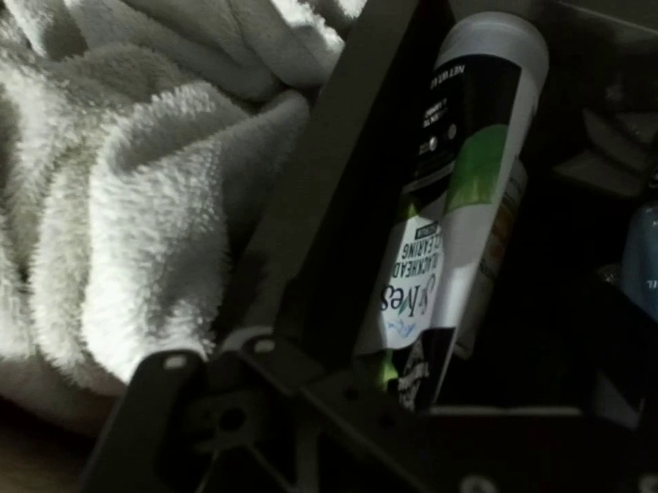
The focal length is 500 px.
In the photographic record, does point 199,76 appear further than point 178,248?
Yes

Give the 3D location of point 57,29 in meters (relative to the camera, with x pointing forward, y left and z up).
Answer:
(0.217, 0.114, 0.091)

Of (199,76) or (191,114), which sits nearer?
(191,114)

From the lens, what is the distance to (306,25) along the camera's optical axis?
223 mm

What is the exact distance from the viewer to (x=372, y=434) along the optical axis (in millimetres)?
81

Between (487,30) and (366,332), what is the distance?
13.1 cm

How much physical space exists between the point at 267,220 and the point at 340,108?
0.051m

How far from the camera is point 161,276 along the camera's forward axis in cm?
14.8

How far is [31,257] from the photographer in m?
0.166

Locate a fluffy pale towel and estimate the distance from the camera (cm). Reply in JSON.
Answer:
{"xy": [140, 220], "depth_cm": 14.9}

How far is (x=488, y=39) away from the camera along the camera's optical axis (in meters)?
0.198

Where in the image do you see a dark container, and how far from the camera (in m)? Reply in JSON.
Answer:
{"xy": [325, 157], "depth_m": 0.176}

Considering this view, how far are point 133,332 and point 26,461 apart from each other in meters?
0.080

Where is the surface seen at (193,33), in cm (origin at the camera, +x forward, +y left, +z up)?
(22.0, 5.8, 9.2)

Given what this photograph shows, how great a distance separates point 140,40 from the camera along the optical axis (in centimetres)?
21.4

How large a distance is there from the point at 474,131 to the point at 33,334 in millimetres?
170

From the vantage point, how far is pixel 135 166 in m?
0.158

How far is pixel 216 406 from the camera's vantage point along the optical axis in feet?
0.367

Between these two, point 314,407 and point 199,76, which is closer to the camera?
point 314,407
